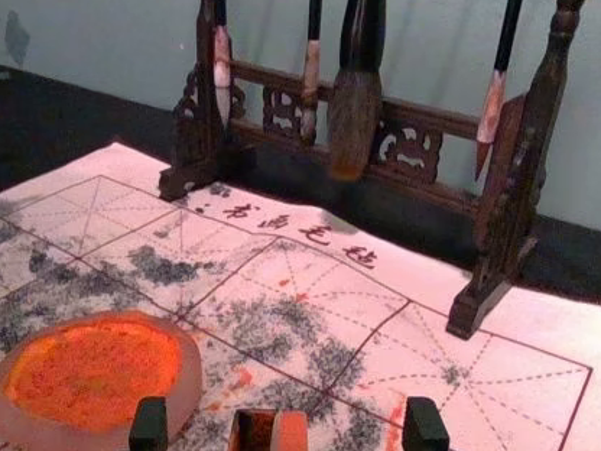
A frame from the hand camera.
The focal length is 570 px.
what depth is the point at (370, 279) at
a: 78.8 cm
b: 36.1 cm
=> b
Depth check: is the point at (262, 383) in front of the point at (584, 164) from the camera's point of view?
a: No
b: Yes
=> b
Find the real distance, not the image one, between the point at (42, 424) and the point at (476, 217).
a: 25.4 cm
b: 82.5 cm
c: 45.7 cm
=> a
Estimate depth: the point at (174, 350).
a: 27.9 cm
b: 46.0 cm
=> a
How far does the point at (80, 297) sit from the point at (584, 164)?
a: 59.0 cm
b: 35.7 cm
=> b
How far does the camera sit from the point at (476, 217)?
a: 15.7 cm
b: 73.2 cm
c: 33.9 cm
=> c
